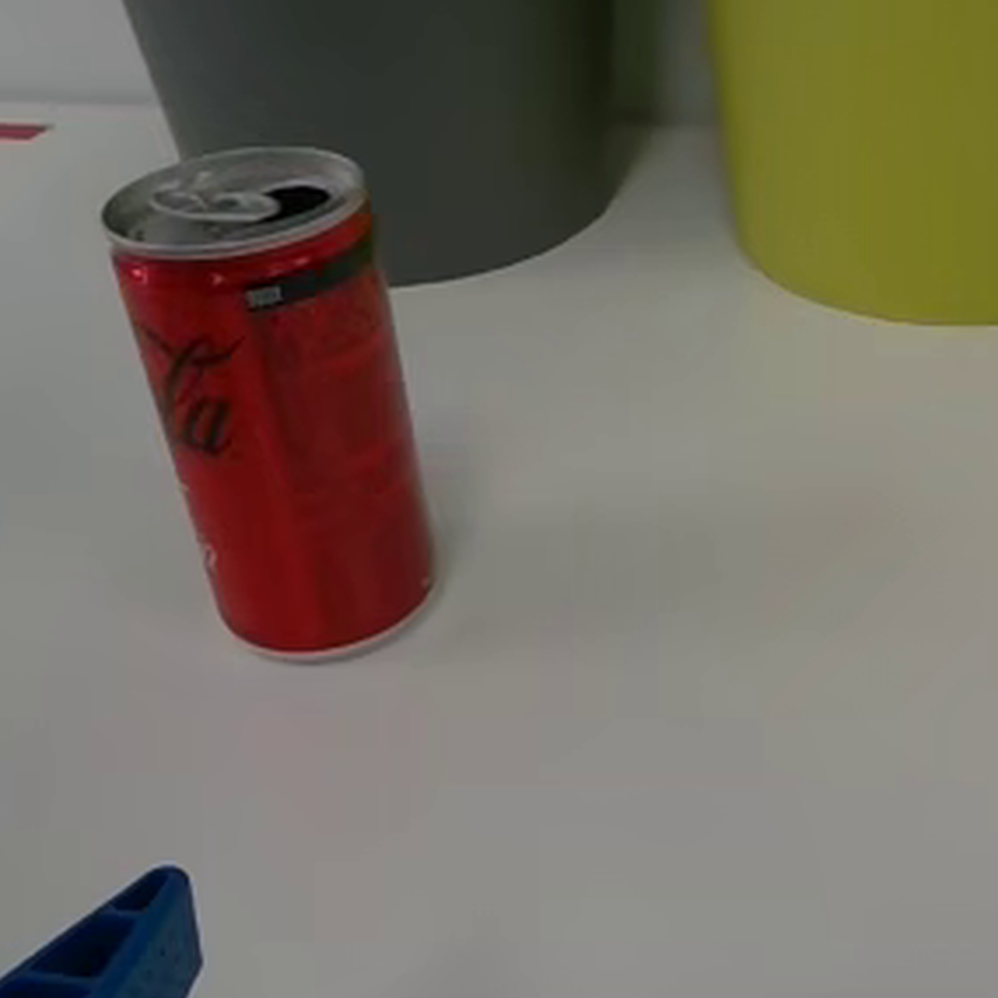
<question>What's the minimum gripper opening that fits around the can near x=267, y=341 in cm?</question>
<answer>4.9</answer>
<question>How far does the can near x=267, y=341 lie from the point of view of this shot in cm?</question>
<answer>26.4</answer>
